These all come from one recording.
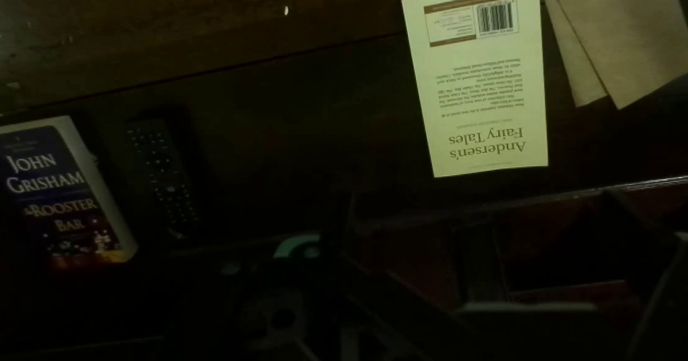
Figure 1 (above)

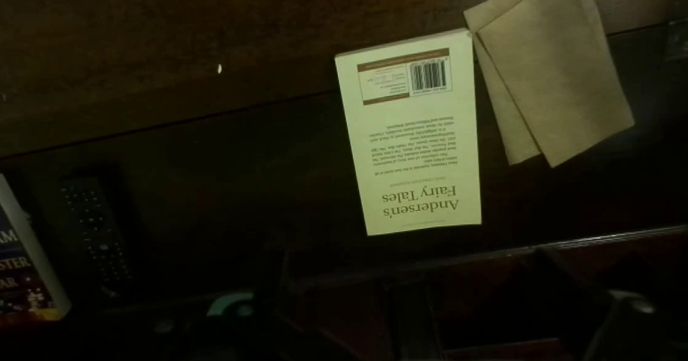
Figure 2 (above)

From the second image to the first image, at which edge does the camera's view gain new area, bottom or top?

bottom

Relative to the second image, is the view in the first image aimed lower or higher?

lower

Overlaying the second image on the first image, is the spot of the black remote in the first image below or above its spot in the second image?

above

